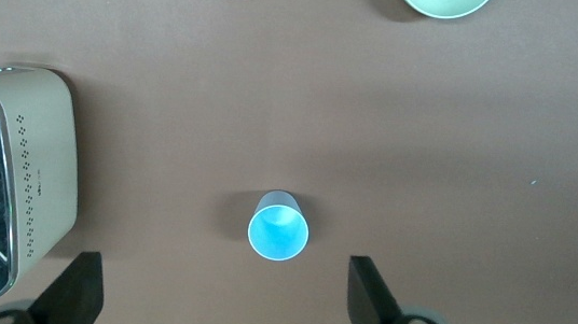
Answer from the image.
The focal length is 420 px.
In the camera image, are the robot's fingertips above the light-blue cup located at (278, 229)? No.
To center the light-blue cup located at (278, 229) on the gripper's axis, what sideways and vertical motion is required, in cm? Shift 4.7 centimetres to the right and 12.9 centimetres down.
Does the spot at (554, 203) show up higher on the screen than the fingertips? Yes.
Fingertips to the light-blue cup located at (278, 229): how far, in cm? Distance is 44.0 centimetres.
